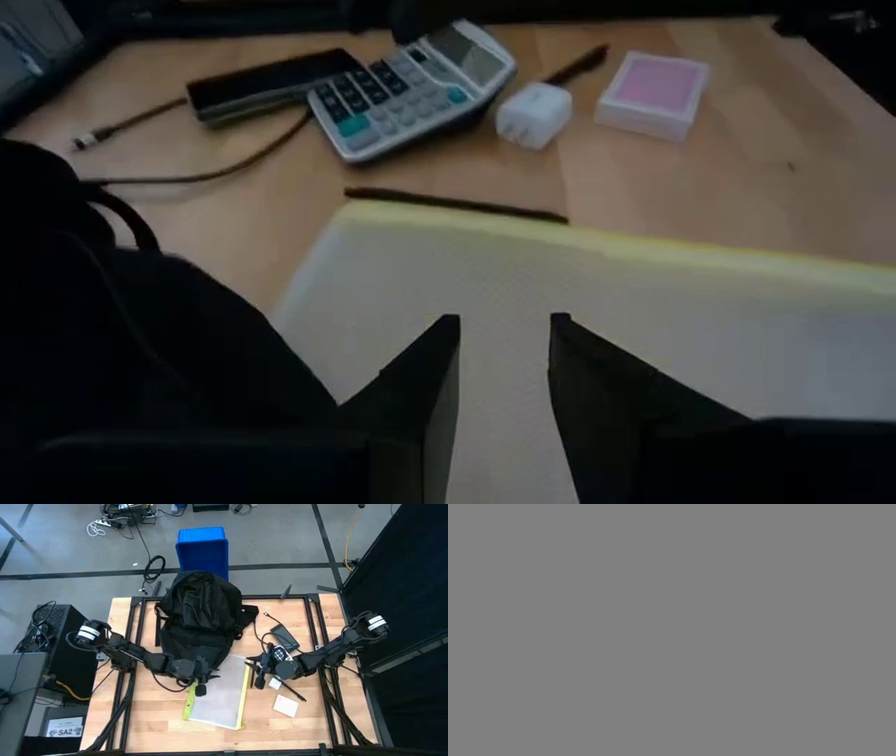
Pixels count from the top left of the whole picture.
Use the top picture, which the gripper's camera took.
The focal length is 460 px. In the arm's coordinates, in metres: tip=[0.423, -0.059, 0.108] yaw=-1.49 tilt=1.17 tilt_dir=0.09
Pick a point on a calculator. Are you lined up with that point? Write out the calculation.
Calculator: at (409, 90)
Where the gripper would land if it went straight down: (484, 493)
Error right in the image ≈ -0.045 m
Error up in the image ≈ 0.285 m
Image right, in the arm's axes = (cos(yaw), sin(yaw)) = (cos(-1.49), sin(-1.49)) = (0.081, -0.997)
Image up, in the arm's axes = (-sin(yaw), cos(yaw)) = (0.997, 0.081)
Move = error right × image right + error up × image up = -0.045 × (0.081, -0.997) + 0.285 × (0.997, 0.081) = (0.280, 0.068) m
New position = tip + move = (0.423, -0.059) + (0.280, 0.068) = (0.703, 0.009) m
Distance to move = √(0.280² + 0.068²) = 0.288 m
Lined up (within 0.02 m)? 0.288 ≥ 0.02, so no
